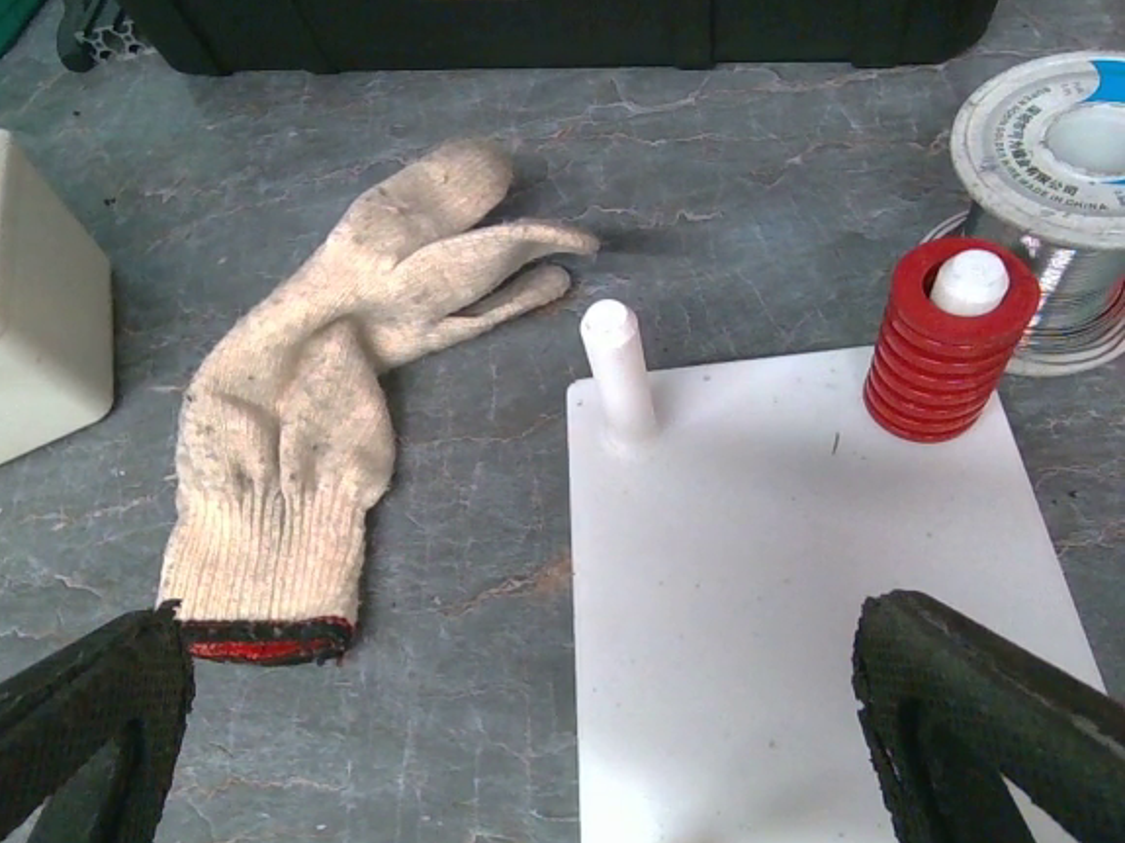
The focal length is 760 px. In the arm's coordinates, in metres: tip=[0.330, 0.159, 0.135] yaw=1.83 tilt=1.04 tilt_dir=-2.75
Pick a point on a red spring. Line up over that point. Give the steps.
Red spring: pixel (938, 354)
Spot straight below the gripper: (603, 746)
Gap right in the picture ≈ 0.087 m
Gap up in the picture ≈ 0.074 m
Picture right, in the arm's axes = (cos(yaw), sin(yaw)) = (cos(1.83), sin(1.83)) = (-0.256, 0.967)
Picture up, in the arm's axes = (-sin(yaw), cos(yaw)) = (-0.967, -0.256)
Move = gap right * picture right + gap up * picture up = 0.087 * (-0.256, 0.967) + 0.074 * (-0.967, -0.256) = (-0.094, 0.065) m
Target = tip + move = (0.330, 0.159) + (-0.094, 0.065) = (0.236, 0.224) m
Length of the move = sqrt((-0.094)^2 + 0.065^2) = 0.114 m
Lined up before moving (within 0.02 m)? 0.114 >= 0.02, so no
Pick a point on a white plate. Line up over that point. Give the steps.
White plate: pixel (795, 640)
Spot straight below the gripper: (603, 746)
Gap right in the picture ≈ 0.050 m
Gap up in the picture ≈ 0.023 m
Picture right, in the arm's axes = (cos(yaw), sin(yaw)) = (cos(1.83), sin(1.83)) = (-0.256, 0.967)
Picture up, in the arm's axes = (-sin(yaw), cos(yaw)) = (-0.967, -0.256)
Move = gap right * picture right + gap up * picture up = 0.050 * (-0.256, 0.967) + 0.023 * (-0.967, -0.256) = (-0.035, 0.042) m
Target = tip + move = (0.330, 0.159) + (-0.035, 0.042) = (0.295, 0.201) m
Length of the move = sqrt((-0.035)^2 + 0.042^2) = 0.055 m
Lined up before moving (within 0.02 m)? 0.055 >= 0.02, so no
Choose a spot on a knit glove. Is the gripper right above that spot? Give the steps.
Knit glove: pixel (314, 411)
Spot straight below the gripper: (603, 746)
Gap right in the picture ≈ -0.086 m
Gap up in the picture ≈ 0.099 m
Picture right, in the arm's axes = (cos(yaw), sin(yaw)) = (cos(1.83), sin(1.83)) = (-0.256, 0.967)
Picture up, in the arm's axes = (-sin(yaw), cos(yaw)) = (-0.967, -0.256)
Move = gap right * picture right + gap up * picture up = -0.086 * (-0.256, 0.967) + 0.099 * (-0.967, -0.256) = (-0.074, -0.109) m
Target = tip + move = (0.330, 0.159) + (-0.074, -0.109) = (0.256, 0.050) m
Length of the move = sqrt((-0.074)^2 + (-0.109)^2) = 0.132 m
Lined up (within 0.02 m)? 0.132 >= 0.02, so no
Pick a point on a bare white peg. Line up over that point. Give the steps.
Bare white peg: pixel (617, 368)
Spot straight below the gripper: (603, 746)
Gap right in the picture ≈ 0.014 m
Gap up in the picture ≈ 0.080 m
Picture right, in the arm's axes = (cos(yaw), sin(yaw)) = (cos(1.83), sin(1.83)) = (-0.256, 0.967)
Picture up, in the arm's axes = (-sin(yaw), cos(yaw)) = (-0.967, -0.256)
Move = gap right * picture right + gap up * picture up = 0.014 * (-0.256, 0.967) + 0.080 * (-0.967, -0.256) = (-0.081, -0.007) m
Target = tip + move = (0.330, 0.159) + (-0.081, -0.007) = (0.249, 0.152) m
Length of the move = sqrt((-0.081)^2 + (-0.007)^2) = 0.081 m
Lined up before moving (within 0.02 m)? 0.081 >= 0.02, so no
